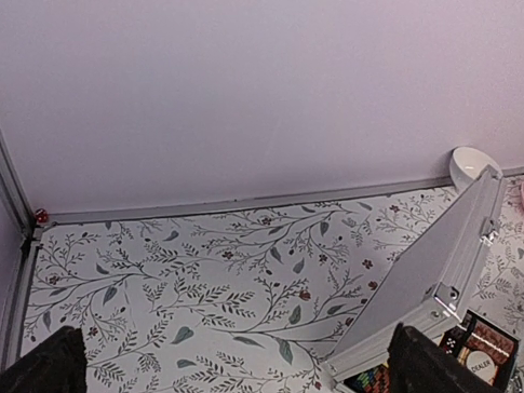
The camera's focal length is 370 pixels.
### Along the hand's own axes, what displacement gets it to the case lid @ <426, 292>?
139 mm right, then 99 mm down, then 112 mm forward

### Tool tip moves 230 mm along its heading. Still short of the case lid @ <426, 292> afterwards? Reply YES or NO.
NO

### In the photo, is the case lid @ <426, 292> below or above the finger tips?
above

